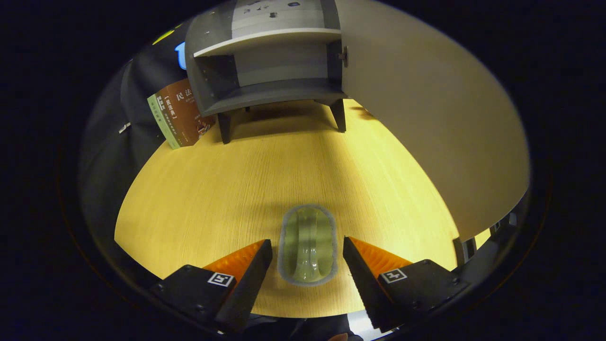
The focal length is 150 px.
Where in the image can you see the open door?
[426,118]

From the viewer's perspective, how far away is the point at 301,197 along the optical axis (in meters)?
0.258

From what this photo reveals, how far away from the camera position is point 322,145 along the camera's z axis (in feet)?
1.130

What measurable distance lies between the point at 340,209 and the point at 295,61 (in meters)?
0.584

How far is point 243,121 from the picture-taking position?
1.465 feet

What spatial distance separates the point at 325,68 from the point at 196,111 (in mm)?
498

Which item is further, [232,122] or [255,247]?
[232,122]

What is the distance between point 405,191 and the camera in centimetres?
25.6

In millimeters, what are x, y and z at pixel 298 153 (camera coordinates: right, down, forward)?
(-19, -58, 329)

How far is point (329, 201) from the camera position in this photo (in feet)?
0.822

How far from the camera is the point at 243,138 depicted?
38.0cm

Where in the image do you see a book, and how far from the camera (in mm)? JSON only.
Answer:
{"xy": [182, 114], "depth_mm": 316}

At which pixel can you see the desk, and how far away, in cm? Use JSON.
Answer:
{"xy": [213, 189], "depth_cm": 27.2}

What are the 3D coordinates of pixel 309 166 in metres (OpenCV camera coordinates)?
(0.005, -0.024, 0.304)

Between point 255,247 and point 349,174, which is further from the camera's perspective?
point 349,174

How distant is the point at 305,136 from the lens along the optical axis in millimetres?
370

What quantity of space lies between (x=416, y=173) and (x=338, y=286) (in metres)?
0.299

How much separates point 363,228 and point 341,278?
95mm

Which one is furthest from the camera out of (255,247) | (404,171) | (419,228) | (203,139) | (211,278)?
(203,139)

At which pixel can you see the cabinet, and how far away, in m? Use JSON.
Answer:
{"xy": [265, 90], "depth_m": 0.354}

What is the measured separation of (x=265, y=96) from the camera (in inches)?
11.66
